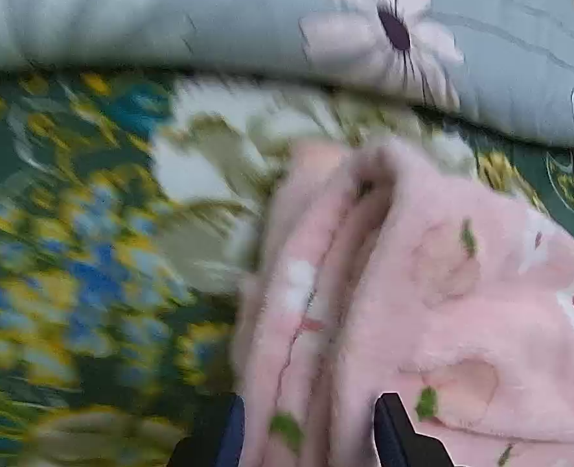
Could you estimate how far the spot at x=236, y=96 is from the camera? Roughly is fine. about 233 millimetres
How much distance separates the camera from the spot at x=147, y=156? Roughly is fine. about 205 millimetres
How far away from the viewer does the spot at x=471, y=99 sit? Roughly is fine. about 258 millimetres
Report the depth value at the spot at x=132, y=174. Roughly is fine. about 201 millimetres
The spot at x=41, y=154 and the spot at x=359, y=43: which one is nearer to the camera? the spot at x=41, y=154
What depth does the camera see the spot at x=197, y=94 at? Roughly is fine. about 224 millimetres
